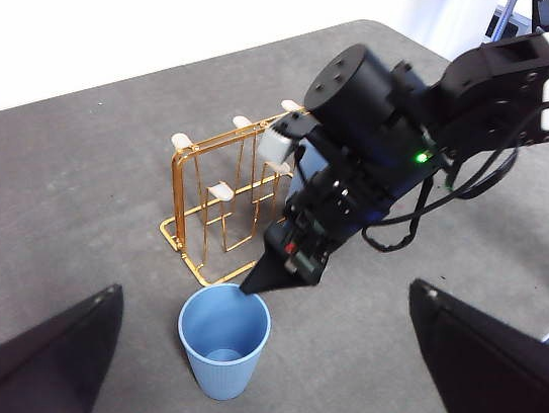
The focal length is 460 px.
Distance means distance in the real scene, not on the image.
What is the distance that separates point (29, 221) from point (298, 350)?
0.396 m

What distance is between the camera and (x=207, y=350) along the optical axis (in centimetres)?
48.9

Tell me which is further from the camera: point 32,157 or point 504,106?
point 32,157

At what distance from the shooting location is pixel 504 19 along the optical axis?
1257 millimetres

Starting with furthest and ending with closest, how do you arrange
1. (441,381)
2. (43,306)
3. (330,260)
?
(330,260) > (43,306) > (441,381)

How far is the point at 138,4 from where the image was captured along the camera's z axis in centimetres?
80.0

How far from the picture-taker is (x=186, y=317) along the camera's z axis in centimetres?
43.1

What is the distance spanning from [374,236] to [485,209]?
0.198 meters

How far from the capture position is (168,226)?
63.5 cm

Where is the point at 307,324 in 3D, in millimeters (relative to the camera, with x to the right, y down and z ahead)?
(40, 140, 547)

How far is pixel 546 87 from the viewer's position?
0.317 metres

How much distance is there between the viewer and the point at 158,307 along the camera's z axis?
54.6cm

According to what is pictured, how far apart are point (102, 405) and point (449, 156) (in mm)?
404

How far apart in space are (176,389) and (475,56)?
41.5 cm

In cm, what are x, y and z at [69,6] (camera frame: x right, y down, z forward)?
(-32.8, -32.0, 73.1)

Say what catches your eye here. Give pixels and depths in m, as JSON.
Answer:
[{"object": "rack", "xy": [231, 194], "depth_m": 0.485}, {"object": "cup", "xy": [224, 340], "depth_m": 0.492}]

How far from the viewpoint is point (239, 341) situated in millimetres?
486

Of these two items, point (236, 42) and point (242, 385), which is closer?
point (242, 385)
